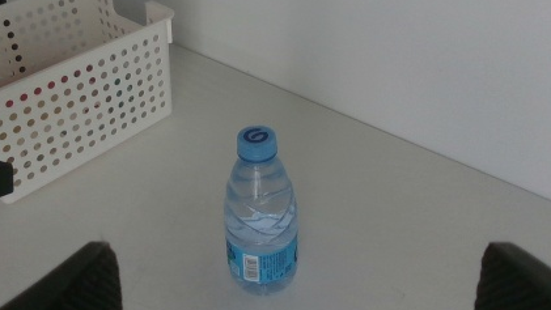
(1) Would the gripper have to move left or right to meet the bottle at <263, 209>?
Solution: Should be left.
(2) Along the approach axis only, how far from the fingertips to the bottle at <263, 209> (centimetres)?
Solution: Roughly 31.9 cm.
